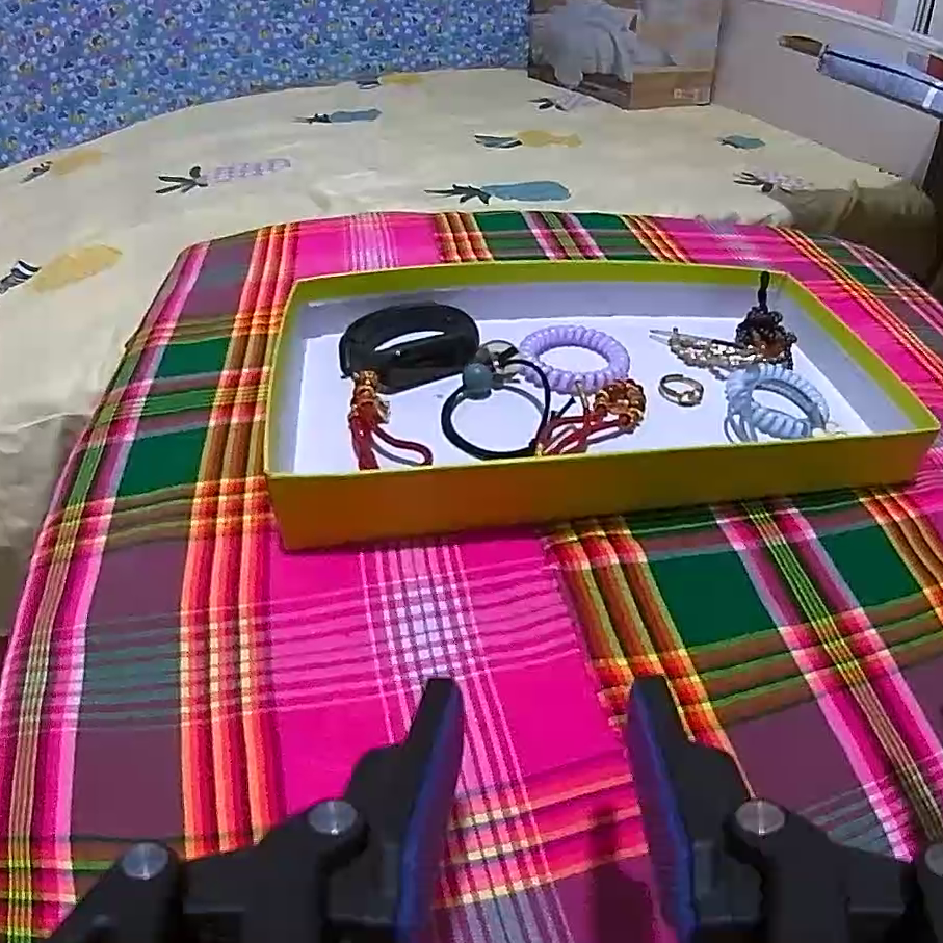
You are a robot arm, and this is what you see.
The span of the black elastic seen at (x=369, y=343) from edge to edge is 2.5 inches.
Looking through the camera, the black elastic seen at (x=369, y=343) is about 10.6 inches away.
